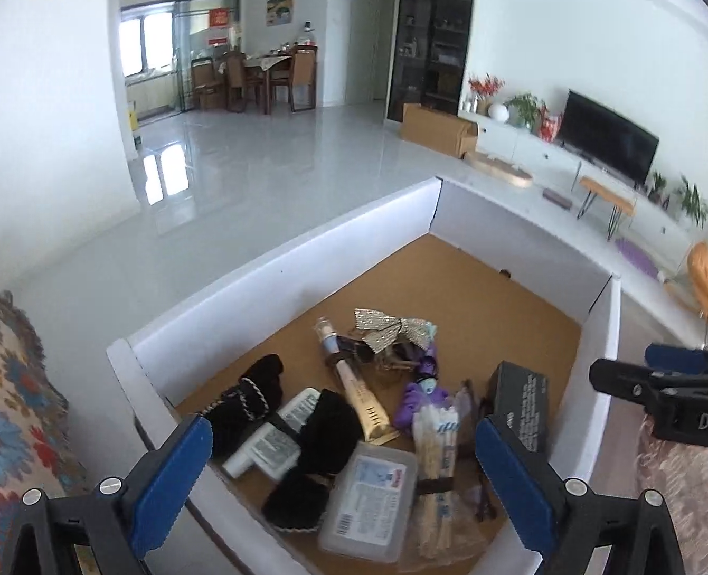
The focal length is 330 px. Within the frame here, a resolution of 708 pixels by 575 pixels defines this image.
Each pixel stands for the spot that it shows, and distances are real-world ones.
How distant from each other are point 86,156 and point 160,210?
2.002ft

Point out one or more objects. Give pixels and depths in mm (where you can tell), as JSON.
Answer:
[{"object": "purple toy", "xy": [423, 387], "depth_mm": 267}, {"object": "sequin bow", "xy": [391, 327], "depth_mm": 311}, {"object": "white-walled box", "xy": [296, 245], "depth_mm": 319}, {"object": "gold tube", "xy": [362, 387], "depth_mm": 279}, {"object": "clear plastic case", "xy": [373, 503]}, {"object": "black carton", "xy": [526, 403], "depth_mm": 257}]

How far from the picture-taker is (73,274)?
1206 millimetres

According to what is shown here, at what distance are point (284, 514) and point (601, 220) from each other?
9.284 feet

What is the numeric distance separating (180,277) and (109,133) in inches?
37.04

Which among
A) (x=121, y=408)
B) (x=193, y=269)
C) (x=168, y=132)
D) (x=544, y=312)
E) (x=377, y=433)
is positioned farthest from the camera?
(x=168, y=132)

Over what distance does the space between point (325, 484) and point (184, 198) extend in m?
2.010

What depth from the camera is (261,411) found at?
24.7cm

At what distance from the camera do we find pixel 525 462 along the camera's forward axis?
7.0 centimetres

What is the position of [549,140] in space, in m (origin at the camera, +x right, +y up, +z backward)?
(1.637, 1.289, -2.194)

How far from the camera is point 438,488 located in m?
0.203

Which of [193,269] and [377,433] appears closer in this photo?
[377,433]

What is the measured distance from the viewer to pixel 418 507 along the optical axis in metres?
0.197

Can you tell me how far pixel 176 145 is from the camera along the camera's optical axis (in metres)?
2.660

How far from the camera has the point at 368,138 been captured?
2757 mm

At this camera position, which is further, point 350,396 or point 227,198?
point 227,198

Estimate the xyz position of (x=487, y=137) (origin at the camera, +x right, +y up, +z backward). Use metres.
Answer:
(1.182, 1.362, -2.516)

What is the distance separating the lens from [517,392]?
26.5cm
